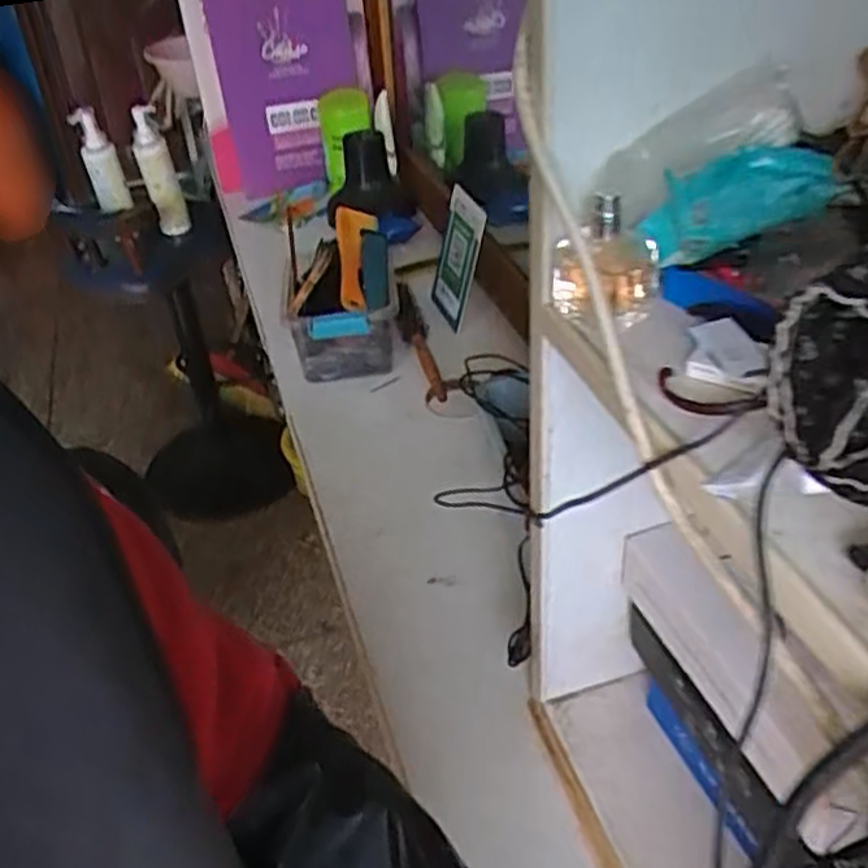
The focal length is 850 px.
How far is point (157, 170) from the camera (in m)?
1.69
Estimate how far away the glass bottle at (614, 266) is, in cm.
41.3
